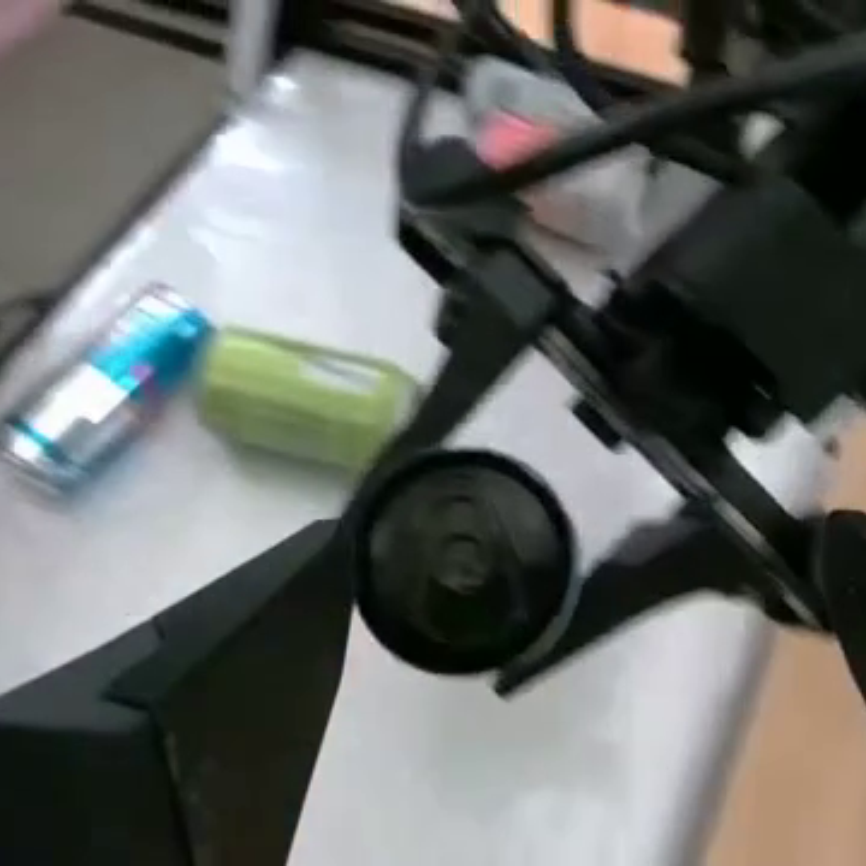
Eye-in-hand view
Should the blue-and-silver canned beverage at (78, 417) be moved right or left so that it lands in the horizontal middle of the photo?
right
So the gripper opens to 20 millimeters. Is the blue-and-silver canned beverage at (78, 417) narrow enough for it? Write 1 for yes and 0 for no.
0
